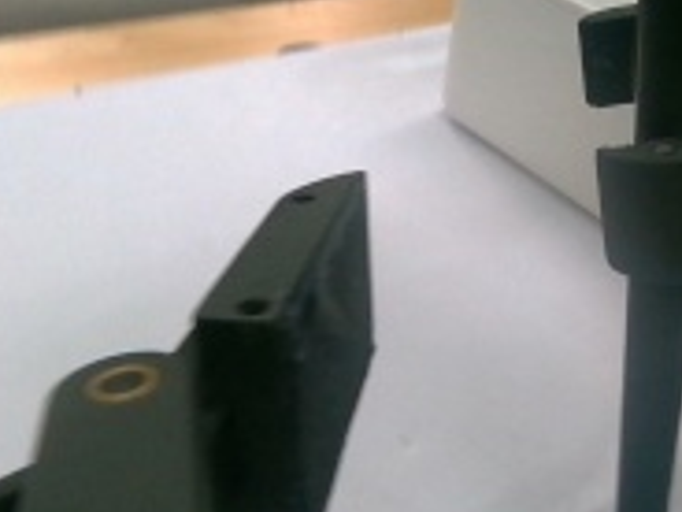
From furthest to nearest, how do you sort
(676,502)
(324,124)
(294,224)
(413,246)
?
1. (324,124)
2. (413,246)
3. (676,502)
4. (294,224)

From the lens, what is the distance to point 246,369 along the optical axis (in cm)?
7.7

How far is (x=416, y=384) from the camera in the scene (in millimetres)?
283

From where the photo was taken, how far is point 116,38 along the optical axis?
19.53 inches

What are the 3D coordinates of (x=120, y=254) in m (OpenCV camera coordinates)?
(-0.080, -0.001, 0.322)

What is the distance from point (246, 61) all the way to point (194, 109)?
60mm

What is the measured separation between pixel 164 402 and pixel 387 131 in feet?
1.147

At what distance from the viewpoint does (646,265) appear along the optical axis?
124mm

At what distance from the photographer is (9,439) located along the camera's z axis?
256 millimetres

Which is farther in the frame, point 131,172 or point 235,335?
point 131,172

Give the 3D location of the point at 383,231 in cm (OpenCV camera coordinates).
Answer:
(1.9, -1.0, 34.8)

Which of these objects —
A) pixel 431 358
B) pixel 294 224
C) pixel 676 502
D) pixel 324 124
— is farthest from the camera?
pixel 324 124

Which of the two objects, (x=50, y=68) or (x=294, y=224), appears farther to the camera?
(x=50, y=68)

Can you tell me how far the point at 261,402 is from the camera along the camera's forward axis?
0.079 meters

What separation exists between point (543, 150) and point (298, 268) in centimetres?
31.1

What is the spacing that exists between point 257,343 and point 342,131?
0.337m

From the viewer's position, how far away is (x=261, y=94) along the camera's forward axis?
425 millimetres

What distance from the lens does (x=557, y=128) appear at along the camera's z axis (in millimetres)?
362

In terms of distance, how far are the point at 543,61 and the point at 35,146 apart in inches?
8.77

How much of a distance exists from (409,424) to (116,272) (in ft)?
0.403

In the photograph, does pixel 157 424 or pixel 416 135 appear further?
pixel 416 135

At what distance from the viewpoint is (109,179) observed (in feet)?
1.170

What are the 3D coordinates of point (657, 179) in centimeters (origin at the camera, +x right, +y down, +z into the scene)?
(4.8, -1.2, 11.7)
